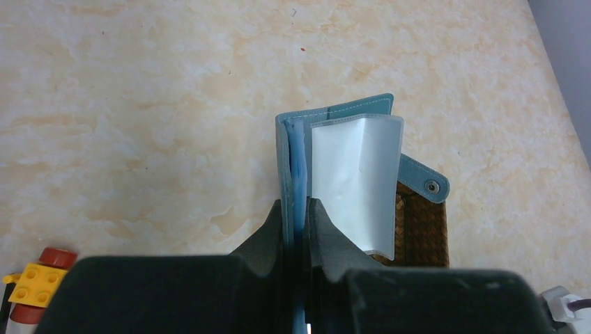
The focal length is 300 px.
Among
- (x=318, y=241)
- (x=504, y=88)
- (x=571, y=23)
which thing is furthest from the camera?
(x=571, y=23)

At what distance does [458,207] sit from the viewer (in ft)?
1.610

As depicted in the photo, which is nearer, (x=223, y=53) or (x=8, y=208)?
(x=8, y=208)

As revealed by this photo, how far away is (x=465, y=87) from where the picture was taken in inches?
22.51

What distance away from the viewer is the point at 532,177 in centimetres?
57.6

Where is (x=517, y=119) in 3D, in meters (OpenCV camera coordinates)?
(0.440, -0.097, 0.605)

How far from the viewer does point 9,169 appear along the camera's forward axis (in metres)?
0.295

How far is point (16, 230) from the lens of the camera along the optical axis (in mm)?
286

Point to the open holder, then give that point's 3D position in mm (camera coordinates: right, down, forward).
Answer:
(352, 175), at (31, 5, 179)

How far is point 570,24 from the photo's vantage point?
0.713m

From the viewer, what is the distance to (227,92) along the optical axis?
39.7 cm

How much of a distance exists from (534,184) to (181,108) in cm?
64.0

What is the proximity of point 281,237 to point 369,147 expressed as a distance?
0.101m

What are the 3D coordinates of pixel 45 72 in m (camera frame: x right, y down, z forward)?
(-0.280, -0.104, 0.328)

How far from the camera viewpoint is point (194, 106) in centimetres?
37.7

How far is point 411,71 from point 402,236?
29.0 cm

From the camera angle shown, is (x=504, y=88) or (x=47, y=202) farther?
(x=504, y=88)

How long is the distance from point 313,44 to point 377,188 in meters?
0.352
